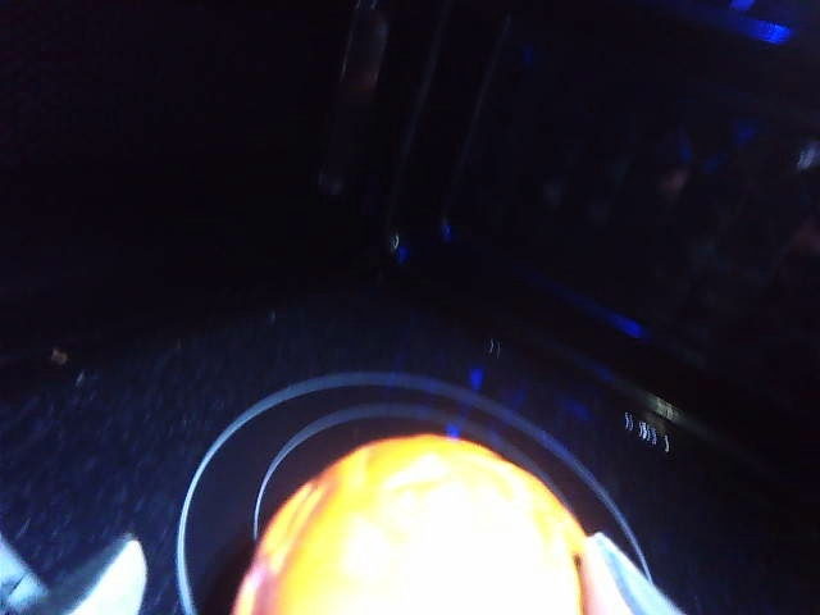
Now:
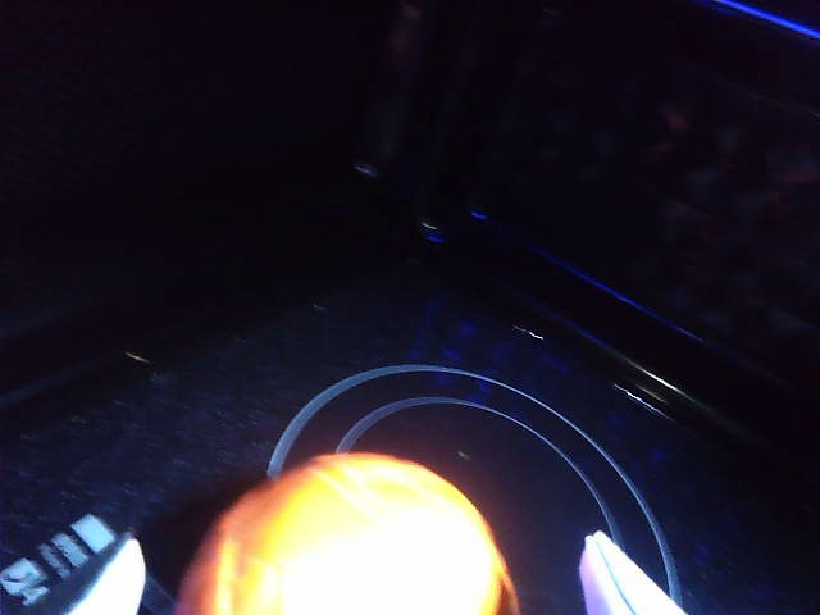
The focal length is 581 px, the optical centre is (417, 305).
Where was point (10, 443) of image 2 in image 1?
out of view
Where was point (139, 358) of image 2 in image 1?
[65, 358]
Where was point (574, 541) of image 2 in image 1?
hidden
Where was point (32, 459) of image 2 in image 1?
out of view
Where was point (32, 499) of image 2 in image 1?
out of view
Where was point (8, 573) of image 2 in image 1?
out of view
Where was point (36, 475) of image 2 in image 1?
out of view
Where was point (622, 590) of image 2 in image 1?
on the gripper
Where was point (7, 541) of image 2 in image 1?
out of view
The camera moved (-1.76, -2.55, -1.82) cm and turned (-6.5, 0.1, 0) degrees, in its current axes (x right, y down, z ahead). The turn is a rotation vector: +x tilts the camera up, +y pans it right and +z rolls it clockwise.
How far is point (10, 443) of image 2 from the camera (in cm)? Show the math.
Match in image 1: out of view, so can't triangulate
Estimated depth ≈ 18.7 cm
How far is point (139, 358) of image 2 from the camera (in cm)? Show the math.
Match in image 1: (65, 358)
Lens distortion: small
Corrected for the turn = (65, 358) rotated by (6.5, -0.1, 0) degrees = (65, 292)
Parallax in x = 65 − 139 = -74 px
Pixels from centre = 65 − 417 = -352 px
Depth = (focal length × move right − pixels from centre × move ahead) ÷ parallax = (581 × (-1.76) − (-352) × (-1.82)) ÷ (-74) = (-1022.56 − 640.64) ÷ (-74) = -1663.2 ÷ (-74) = 22.5 cm
